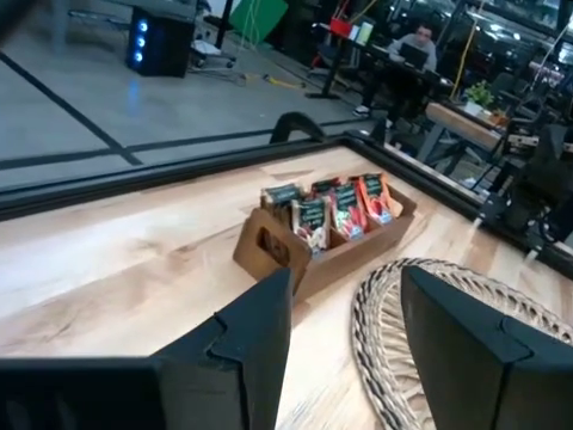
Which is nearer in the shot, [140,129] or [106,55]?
[140,129]

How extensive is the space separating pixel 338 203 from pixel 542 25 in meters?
4.206

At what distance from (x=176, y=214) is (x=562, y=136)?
0.500 m

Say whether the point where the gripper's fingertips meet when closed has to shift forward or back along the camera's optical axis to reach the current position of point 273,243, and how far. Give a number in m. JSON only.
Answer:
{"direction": "forward", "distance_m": 0.234}

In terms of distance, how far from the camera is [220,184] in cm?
49.7

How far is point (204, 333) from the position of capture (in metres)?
0.069

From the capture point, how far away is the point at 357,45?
379.8 cm

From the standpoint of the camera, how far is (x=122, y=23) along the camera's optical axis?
3451 mm

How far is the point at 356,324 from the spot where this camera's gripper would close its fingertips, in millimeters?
263

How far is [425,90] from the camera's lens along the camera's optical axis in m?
3.776

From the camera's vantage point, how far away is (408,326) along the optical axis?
96 millimetres

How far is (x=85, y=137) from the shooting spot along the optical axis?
6.950 feet

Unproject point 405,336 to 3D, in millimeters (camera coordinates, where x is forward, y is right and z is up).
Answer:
(361, 114, -116)

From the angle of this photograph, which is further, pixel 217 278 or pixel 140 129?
pixel 140 129

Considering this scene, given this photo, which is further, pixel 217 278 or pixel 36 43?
pixel 36 43

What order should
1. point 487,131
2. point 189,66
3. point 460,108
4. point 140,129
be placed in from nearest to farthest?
point 487,131 → point 460,108 → point 140,129 → point 189,66

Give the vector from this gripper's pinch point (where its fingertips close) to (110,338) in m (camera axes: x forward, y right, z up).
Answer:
(0.160, -0.136, -0.063)

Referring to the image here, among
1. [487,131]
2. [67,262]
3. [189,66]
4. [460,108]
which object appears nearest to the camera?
[67,262]

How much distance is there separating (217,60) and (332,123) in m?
1.384

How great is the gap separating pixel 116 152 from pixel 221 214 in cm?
187.5

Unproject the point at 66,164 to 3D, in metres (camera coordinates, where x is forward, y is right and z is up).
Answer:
(1.862, -1.018, 0.235)

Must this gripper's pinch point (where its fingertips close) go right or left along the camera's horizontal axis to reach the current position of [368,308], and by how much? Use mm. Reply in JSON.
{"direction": "right", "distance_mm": 63}

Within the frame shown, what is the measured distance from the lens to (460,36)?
3654 millimetres

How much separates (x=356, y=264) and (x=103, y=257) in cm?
25.0

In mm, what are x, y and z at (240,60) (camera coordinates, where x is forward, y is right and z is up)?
(4624, -535, 1824)

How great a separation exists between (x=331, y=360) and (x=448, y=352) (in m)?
0.256

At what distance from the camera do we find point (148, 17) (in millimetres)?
3073
